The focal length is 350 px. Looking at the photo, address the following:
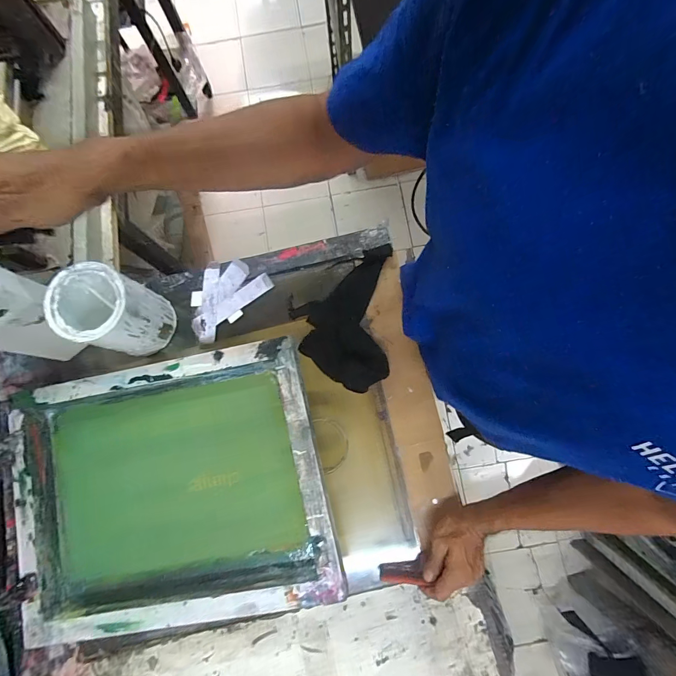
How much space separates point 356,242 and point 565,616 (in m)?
1.32

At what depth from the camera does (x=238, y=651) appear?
50.5 cm

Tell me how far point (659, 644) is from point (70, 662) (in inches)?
50.32

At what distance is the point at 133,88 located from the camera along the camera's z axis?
121.9 centimetres

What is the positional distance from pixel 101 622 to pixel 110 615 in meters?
0.01

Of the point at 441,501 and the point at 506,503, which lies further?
the point at 441,501

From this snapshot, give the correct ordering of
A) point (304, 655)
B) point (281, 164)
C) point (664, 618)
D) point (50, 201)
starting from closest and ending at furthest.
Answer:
point (50, 201), point (281, 164), point (304, 655), point (664, 618)

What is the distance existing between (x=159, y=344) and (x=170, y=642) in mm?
456

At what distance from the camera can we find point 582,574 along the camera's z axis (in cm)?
114.1

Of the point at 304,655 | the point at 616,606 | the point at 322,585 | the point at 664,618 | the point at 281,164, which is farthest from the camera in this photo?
the point at 616,606

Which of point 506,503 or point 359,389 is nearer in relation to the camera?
point 506,503

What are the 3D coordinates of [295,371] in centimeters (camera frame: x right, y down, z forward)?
(-6.2, 5.1, 50.6)

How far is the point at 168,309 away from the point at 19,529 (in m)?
0.39

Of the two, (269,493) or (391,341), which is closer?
(269,493)

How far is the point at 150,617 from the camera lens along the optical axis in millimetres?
465

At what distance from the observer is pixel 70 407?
56.5 cm

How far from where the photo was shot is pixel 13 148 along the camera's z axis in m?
0.55

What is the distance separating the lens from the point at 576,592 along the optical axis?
3.650ft

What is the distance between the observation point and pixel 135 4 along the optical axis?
0.99 meters

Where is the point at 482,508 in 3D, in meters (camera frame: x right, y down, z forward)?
(0.207, 0.246, 0.491)

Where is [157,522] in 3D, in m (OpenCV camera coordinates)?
(-0.276, 0.283, 0.524)

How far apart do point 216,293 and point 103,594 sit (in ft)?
1.59

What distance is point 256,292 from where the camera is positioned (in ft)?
2.01
